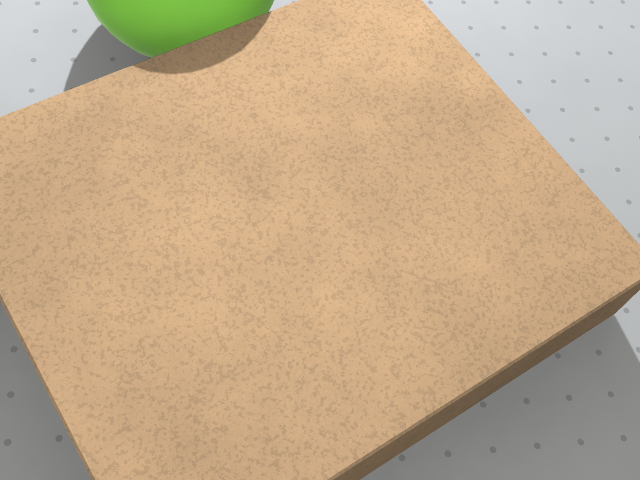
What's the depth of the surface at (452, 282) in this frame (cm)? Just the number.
25.4
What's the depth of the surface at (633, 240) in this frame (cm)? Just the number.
26.9
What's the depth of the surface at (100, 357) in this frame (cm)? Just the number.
23.0
